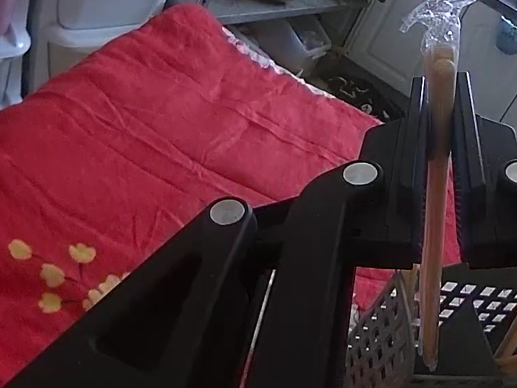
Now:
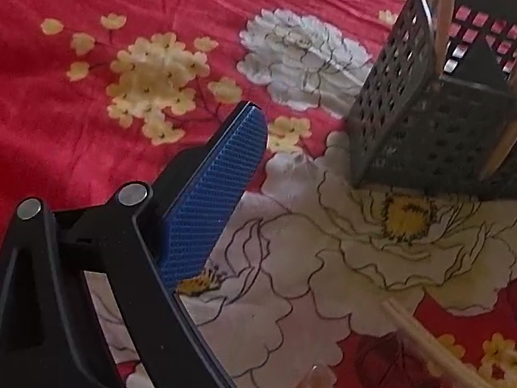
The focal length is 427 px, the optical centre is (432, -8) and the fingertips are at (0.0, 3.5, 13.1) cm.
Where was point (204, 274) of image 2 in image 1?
out of view
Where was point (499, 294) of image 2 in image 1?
out of view
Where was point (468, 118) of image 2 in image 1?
out of view
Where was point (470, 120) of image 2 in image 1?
out of view
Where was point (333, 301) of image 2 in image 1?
out of view
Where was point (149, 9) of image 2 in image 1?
[120, 241]
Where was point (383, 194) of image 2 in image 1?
out of view
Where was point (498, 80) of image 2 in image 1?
[486, 356]
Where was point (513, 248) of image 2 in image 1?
out of view
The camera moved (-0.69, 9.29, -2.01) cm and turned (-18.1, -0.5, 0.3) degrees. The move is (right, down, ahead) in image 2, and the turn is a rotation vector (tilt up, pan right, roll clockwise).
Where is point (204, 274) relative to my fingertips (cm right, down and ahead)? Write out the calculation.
Same point in image 1: out of view, so can't triangulate
Depth ≈ 14.8 cm
Right of the camera ≈ -10.9 cm
Down from the camera ≈ 13.5 cm
From the fingertips = (right, down, depth) − fingertips = (-10.9, 13.5, 14.8) − (0.0, 3.5, 13.1) = (-10.9, 10.0, 1.7) cm
Between the fingers? no
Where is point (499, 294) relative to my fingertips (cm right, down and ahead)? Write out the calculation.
Same point in image 1: out of view, so can't triangulate
Depth ≈ 22.1 cm
Right of the camera ≈ 4.3 cm
Down from the camera ≈ 19.4 cm
From the fingertips = (right, down, depth) − fingertips = (4.3, 19.4, 22.1) − (0.0, 3.5, 13.1) = (4.3, 15.9, 9.0) cm
Between the fingers? no
